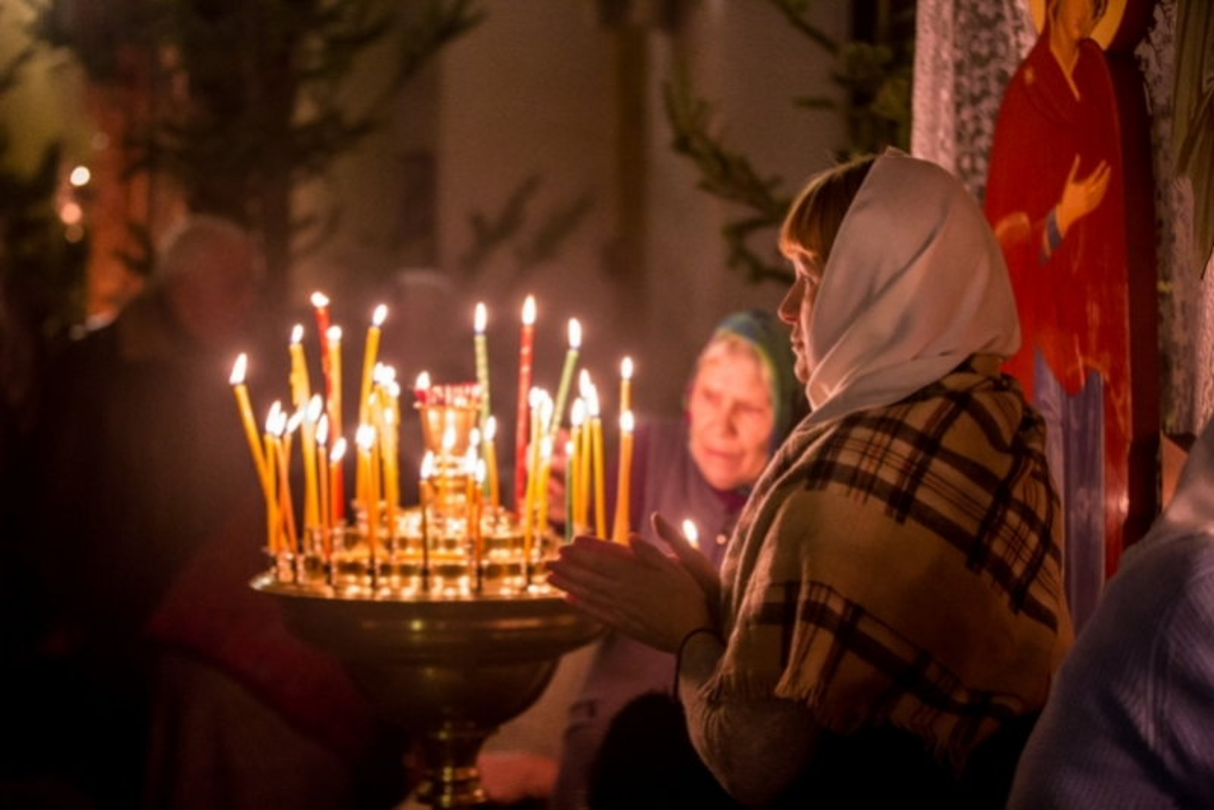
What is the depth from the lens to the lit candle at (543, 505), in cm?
265.0
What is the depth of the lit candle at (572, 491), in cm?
267.0
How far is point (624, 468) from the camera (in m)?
2.621
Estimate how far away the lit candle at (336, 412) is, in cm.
265.0
